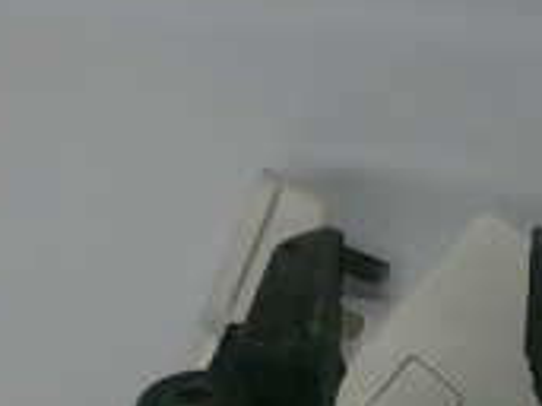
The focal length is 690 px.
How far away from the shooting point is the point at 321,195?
14.5 centimetres

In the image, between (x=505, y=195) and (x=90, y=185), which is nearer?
(x=505, y=195)

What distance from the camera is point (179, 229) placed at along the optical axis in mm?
186

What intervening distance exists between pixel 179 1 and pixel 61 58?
0.04 m

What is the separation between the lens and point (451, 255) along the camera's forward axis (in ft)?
0.45

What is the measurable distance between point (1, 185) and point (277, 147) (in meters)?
0.08

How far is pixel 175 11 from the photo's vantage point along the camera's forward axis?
0.21 meters

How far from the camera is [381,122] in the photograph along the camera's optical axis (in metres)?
0.18

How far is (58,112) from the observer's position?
8.27 inches

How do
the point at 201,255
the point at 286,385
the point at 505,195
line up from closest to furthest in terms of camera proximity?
the point at 286,385
the point at 505,195
the point at 201,255

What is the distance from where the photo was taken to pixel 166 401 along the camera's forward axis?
0.07 m

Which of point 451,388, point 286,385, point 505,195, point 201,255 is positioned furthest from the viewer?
point 201,255

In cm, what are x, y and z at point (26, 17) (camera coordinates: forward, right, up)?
(22.4, -7.2, 5.5)

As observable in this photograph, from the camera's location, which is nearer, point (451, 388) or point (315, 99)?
point (451, 388)

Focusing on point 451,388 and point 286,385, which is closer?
point 286,385

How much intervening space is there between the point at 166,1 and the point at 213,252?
0.255ft

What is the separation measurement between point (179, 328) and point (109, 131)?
61 mm

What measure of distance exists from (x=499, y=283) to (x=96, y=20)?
144mm

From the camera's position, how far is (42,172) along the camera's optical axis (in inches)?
8.09

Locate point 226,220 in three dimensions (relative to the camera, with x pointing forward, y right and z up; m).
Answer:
(0.183, -0.011, -0.005)

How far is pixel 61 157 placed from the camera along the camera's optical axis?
0.20m

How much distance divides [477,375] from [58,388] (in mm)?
110

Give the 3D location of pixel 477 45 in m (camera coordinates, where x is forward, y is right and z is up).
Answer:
(0.175, 0.053, 0.041)
